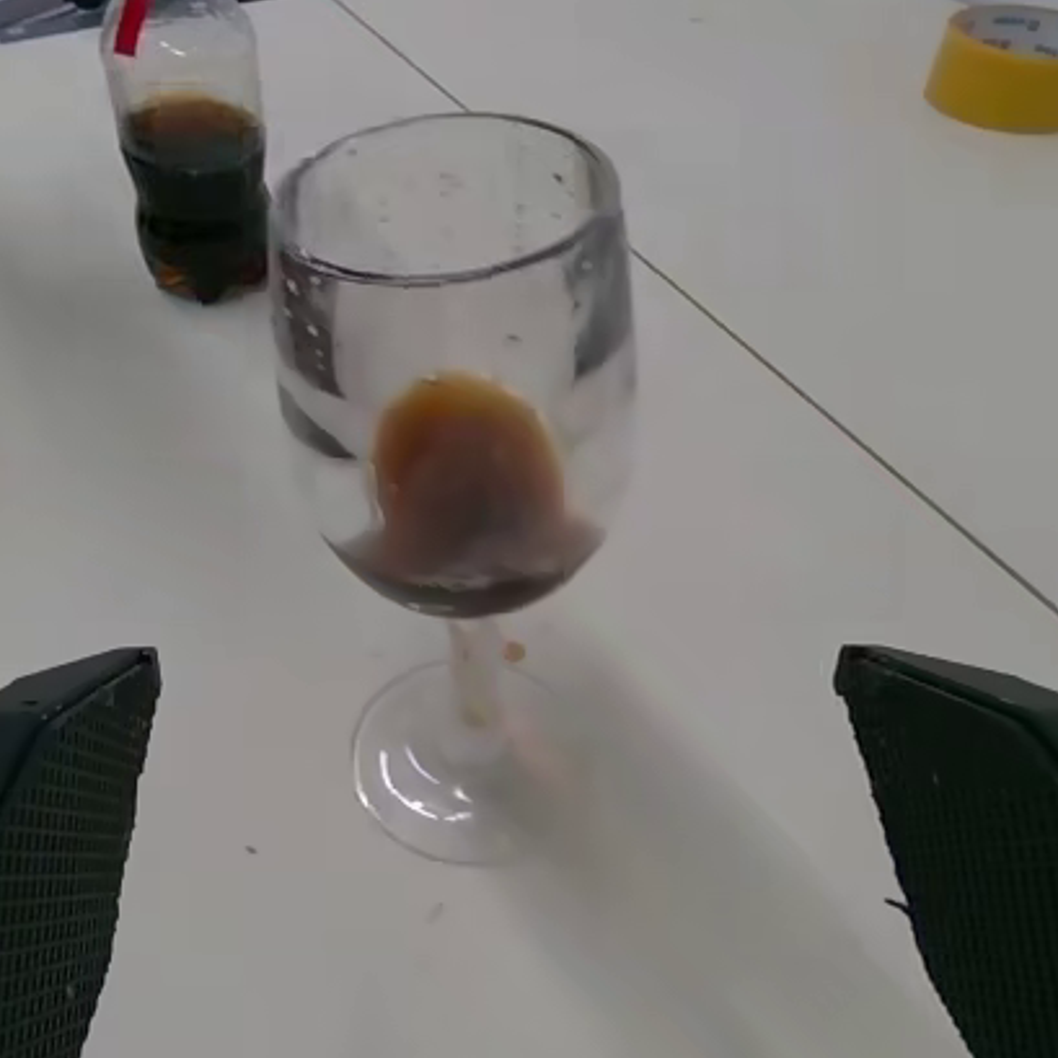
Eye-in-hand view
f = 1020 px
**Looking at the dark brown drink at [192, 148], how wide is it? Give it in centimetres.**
5.0

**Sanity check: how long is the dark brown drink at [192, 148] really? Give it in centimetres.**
7.9

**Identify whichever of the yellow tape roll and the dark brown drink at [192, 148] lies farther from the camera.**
yellow tape roll

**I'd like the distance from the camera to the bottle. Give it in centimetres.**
37.7

